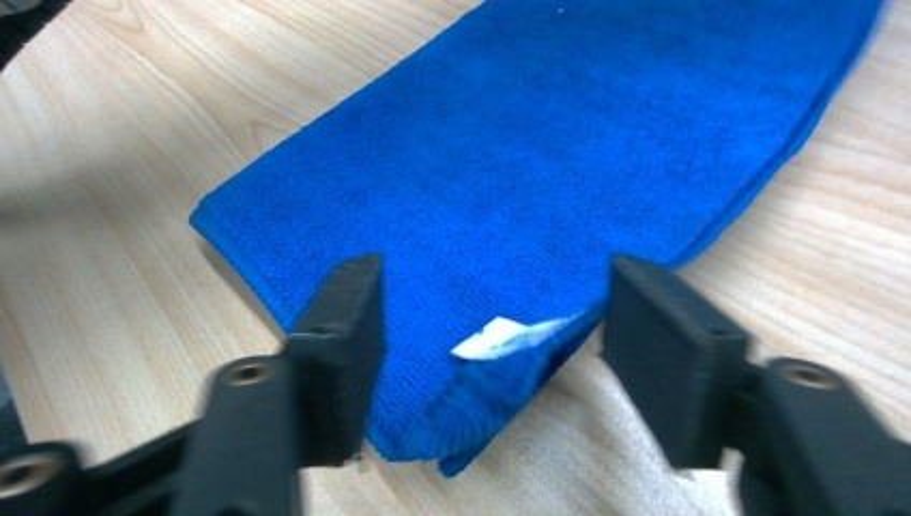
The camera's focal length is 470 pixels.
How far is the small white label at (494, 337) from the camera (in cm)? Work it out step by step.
Physical size ≈ 3.1 cm
Endpoints: (451, 351), (558, 318)
Size in the image = sqrt((558 - 451)^2 + (351 - 318)^2) = 112 px
Depth = focal length * physical size / size in the image = 470 * 3.1 / 112 = 13.0 cm
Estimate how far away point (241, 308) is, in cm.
16.4
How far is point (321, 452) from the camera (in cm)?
7.2
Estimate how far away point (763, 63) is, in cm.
18.0
